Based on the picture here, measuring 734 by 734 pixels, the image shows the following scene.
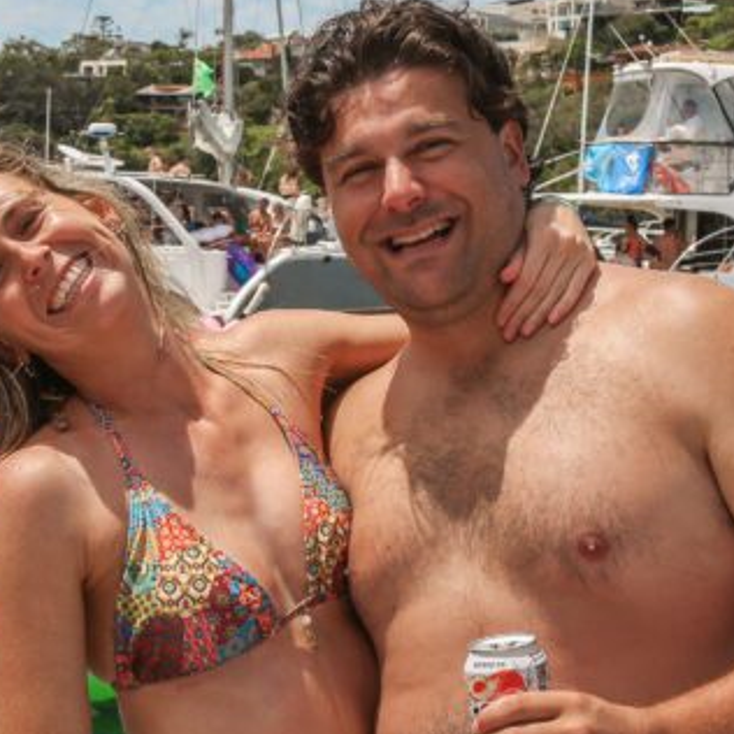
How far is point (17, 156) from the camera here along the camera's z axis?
256cm

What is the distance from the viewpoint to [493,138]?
2.37 m

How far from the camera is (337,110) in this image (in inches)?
93.0

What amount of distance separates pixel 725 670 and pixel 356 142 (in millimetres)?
877

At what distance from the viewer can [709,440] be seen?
2.11 m

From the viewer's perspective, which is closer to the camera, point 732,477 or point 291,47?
point 732,477

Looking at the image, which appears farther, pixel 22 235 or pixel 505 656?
pixel 22 235

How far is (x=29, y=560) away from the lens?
7.21 feet

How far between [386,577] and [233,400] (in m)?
0.40

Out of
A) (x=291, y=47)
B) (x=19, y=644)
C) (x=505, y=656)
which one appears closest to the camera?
(x=505, y=656)

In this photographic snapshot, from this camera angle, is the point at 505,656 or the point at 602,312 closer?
the point at 505,656

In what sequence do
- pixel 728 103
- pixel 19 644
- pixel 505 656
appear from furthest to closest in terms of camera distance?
pixel 728 103 > pixel 19 644 > pixel 505 656

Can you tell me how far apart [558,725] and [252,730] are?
581mm

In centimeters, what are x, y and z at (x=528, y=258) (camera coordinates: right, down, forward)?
(23, -15, 233)

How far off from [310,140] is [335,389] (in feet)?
1.62

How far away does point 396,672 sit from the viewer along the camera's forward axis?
234cm

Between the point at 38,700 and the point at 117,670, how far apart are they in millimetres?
130

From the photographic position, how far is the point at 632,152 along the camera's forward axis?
25071 mm

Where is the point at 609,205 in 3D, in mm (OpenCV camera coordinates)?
(3739, -2484, 25045)

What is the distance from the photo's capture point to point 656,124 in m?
25.3

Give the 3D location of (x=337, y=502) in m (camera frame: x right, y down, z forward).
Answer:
(-0.04, 0.20, 2.44)

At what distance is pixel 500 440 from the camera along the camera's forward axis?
7.47 ft

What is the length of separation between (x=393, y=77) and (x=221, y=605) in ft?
2.56
